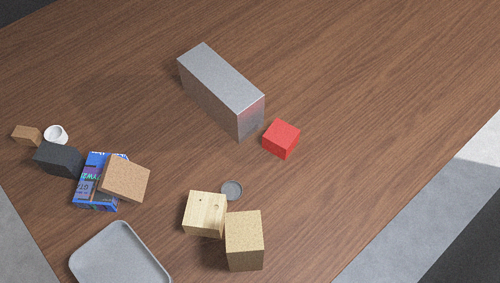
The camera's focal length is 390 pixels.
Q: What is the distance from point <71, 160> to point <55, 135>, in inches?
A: around 6 inches
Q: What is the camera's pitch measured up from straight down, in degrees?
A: around 30 deg
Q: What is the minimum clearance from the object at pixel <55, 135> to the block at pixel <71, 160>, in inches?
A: around 1 inch
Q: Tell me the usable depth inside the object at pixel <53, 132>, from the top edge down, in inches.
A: around 1 inch
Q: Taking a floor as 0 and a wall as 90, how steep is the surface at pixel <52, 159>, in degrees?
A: around 0 deg
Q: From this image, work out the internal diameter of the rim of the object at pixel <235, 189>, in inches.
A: around 2 inches
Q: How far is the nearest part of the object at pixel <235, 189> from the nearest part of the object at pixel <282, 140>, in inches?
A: around 4 inches
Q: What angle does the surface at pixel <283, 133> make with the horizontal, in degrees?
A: around 0 deg
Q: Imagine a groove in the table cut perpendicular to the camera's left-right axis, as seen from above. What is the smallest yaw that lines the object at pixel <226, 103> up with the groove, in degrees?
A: around 41 deg
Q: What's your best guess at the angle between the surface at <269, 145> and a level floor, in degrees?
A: around 90 deg
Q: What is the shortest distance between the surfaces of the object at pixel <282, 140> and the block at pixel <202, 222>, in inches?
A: around 7 inches
